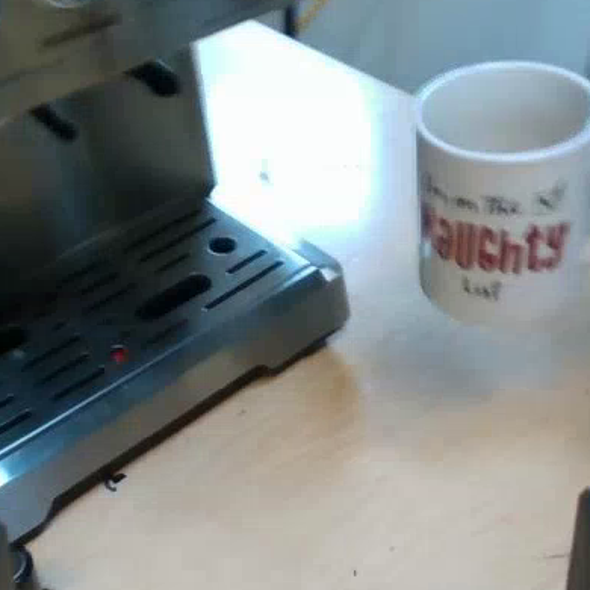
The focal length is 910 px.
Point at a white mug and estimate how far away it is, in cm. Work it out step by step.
Pixel: (516, 212)
Edges: (549, 66), (554, 312)
Size in the image = sqrt((554 - 549)^2 + (312 - 66)^2) = 246 px
True size ≈ 11.2 cm
Distance from the camera = focal length * true size / size in the image = 910 * 11.2 / 246 = 41.4 cm
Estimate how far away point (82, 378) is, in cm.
50.2
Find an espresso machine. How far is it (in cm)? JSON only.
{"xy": [12, 283], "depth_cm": 55.5}
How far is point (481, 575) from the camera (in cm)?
48.3
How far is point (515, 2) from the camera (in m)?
1.389
